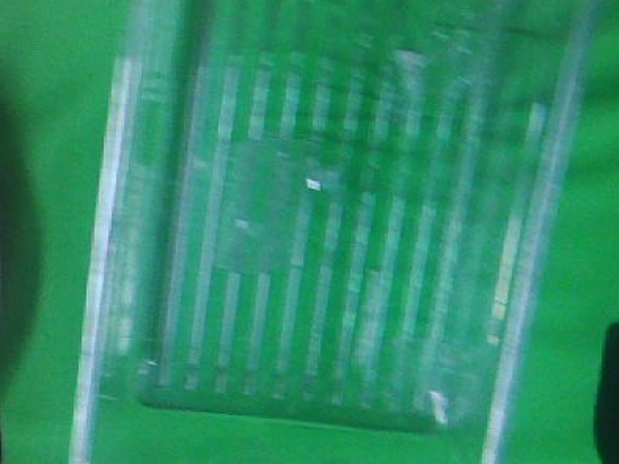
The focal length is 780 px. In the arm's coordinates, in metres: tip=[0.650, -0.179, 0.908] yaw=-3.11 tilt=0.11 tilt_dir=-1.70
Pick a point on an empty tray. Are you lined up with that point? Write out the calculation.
Empty tray: at (112, 235)
Spot straight below the gripper: (264, 159)
Error right in the image ≈ -0.055 m
Error up in the image ≈ -0.028 m
Image right, in the arm's axes = (cos(yaw), sin(yaw)) = (cos(-3.11), sin(-3.11)) = (-1.000, -0.032)
Image up, in the arm's axes = (-sin(yaw), cos(yaw)) = (0.032, -1.000)
Move = error right × image right + error up × image up = -0.055 × (-1.000, -0.032) + (-0.028) × (0.032, -1.000) = (0.054, 0.030) m
Goal = tip + move = (0.650, -0.179) + (0.054, 0.030) = (0.704, -0.149) m
Distance to move = √(0.054² + 0.030²) = 0.062 m
Lined up (within 0.02 m)? 0.062 ≥ 0.02, so no
